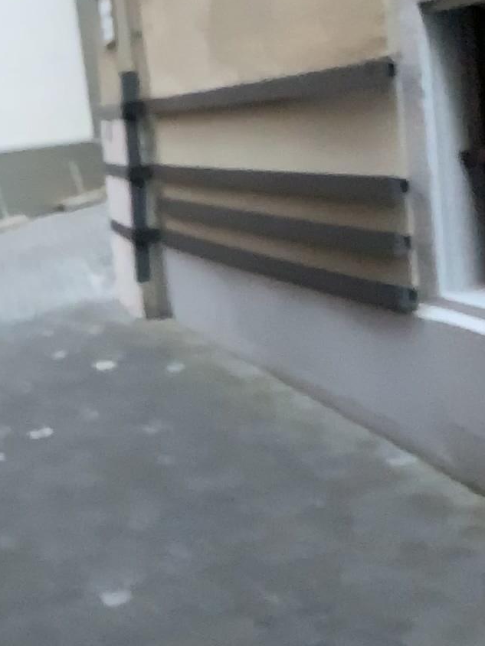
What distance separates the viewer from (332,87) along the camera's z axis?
452 cm

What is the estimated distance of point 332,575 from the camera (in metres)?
3.38

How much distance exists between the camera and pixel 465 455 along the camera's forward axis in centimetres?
387

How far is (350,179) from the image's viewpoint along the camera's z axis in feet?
14.6

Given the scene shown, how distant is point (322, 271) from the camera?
4845mm

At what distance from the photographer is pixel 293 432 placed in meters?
4.68

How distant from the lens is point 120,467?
4589 millimetres

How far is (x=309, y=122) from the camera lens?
478 cm
